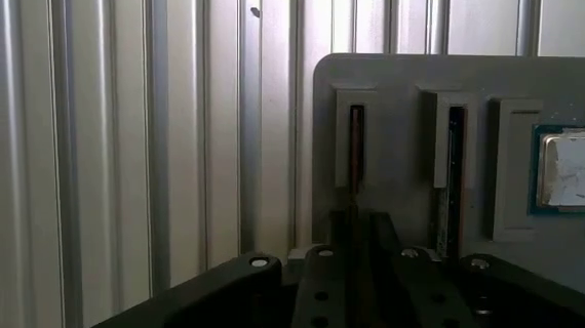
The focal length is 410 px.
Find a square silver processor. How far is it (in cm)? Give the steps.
Pixel: (578, 160)
Endpoints: (575, 208), (581, 129)
Size in pixels = sqrt((581 - 575)^2 + (208 - 129)^2) = 79 px
Actual size ≈ 3.2 cm
Distance = focal length * actual size / size in pixels = 410 * 3.2 / 79 = 16.6 cm
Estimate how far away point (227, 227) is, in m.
0.18
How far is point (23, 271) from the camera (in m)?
0.18
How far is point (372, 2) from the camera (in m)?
0.17
